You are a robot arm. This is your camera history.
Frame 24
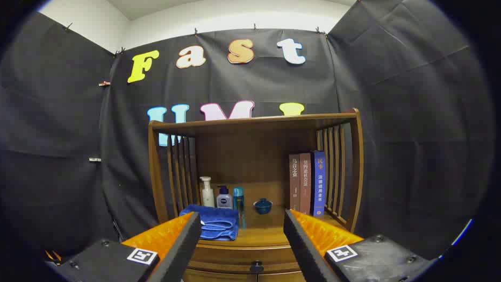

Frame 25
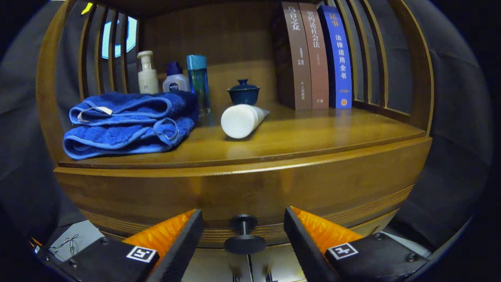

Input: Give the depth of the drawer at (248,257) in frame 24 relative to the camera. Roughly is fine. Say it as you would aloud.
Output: Thirty-seven centimetres.
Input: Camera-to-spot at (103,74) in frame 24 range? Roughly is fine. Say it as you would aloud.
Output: One hundred centimetres.
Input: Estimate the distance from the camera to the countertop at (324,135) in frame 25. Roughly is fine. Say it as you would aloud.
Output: Eighteen centimetres.
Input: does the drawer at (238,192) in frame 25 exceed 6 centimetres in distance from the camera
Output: Yes.
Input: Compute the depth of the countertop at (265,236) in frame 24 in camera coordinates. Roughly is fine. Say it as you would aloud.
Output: Forty-five centimetres.
